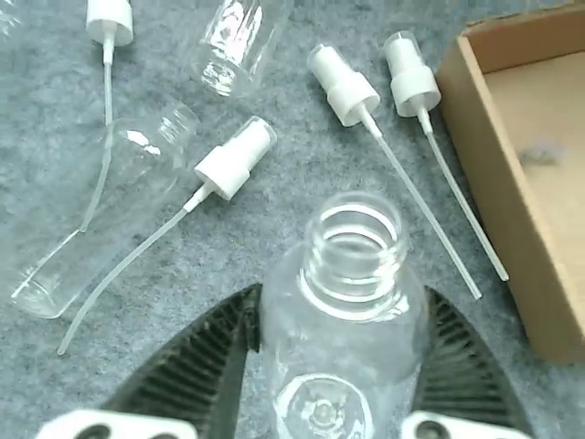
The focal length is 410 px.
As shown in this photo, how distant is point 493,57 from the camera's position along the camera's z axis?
0.21 meters

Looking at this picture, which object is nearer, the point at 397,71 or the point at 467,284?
the point at 467,284

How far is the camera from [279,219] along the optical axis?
21.0 centimetres

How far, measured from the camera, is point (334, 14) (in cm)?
23.8

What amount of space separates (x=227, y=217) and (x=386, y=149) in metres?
0.09

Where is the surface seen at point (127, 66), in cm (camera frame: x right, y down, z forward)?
(-9.6, -8.4, 22.6)

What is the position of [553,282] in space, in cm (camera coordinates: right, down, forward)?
(10.2, 2.5, 16.8)

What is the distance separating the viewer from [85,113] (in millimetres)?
219

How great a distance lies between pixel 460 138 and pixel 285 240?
102 millimetres

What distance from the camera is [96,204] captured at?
20.8 centimetres

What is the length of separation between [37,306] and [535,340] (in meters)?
0.23

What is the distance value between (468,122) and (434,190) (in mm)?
37

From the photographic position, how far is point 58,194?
8.21 inches

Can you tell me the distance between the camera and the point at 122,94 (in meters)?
0.22

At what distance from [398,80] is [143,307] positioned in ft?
0.56

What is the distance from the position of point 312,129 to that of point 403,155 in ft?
0.17

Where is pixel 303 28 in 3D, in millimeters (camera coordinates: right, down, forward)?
(0, -109, 235)

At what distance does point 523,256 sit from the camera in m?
0.18

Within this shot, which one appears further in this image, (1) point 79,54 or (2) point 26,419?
(1) point 79,54

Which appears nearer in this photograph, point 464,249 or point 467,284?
point 467,284

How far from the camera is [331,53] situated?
0.21 metres
